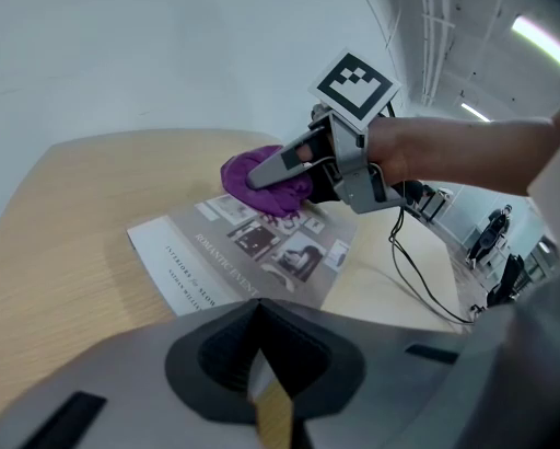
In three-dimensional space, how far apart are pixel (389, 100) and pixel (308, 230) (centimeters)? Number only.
15.9
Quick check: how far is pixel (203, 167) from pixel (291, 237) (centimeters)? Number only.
28.0
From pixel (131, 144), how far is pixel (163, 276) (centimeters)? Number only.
48.2
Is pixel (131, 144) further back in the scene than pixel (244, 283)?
yes
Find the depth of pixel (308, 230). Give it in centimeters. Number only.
20.2
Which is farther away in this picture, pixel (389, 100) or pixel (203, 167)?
pixel (203, 167)
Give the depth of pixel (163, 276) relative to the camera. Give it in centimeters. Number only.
9.8
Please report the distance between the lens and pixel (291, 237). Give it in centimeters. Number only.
18.1
